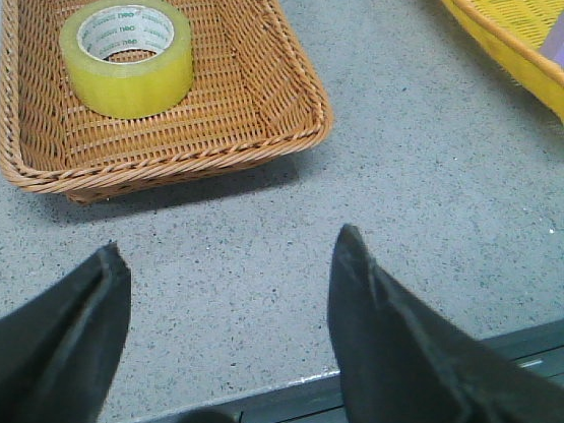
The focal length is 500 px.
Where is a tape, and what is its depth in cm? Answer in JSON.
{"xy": [142, 87], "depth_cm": 41.1}
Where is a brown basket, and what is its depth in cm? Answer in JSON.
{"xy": [255, 107], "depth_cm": 45.5}
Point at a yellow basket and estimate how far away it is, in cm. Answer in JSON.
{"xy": [510, 18], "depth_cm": 56.8}
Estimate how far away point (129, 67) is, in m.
0.403
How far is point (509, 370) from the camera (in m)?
0.070
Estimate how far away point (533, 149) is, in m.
0.454
